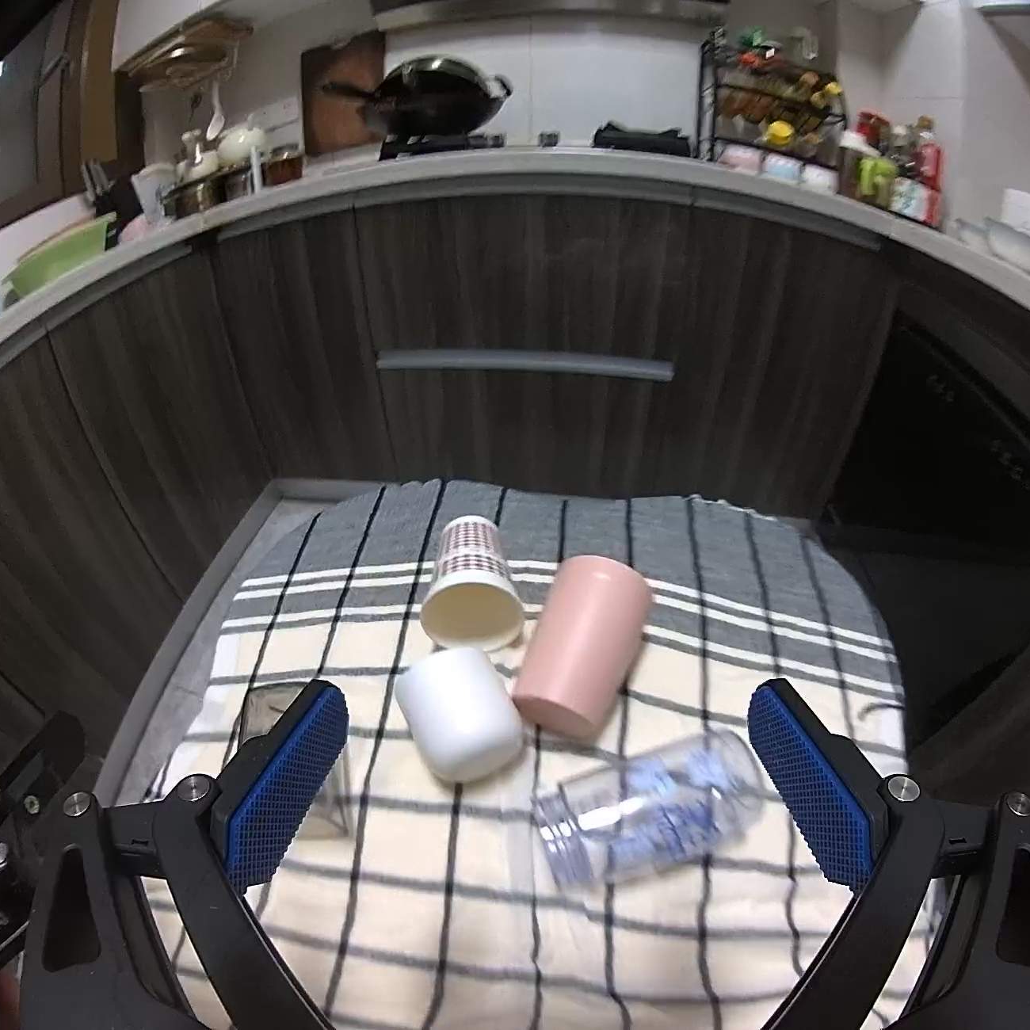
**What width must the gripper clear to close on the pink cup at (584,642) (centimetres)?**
around 7.1 centimetres

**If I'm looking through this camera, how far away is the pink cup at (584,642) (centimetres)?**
around 30.0 centimetres

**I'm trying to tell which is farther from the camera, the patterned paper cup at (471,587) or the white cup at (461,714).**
the patterned paper cup

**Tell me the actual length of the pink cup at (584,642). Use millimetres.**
around 121 millimetres

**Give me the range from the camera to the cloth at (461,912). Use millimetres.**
around 224 millimetres

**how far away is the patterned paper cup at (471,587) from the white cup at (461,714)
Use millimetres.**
around 92 millimetres

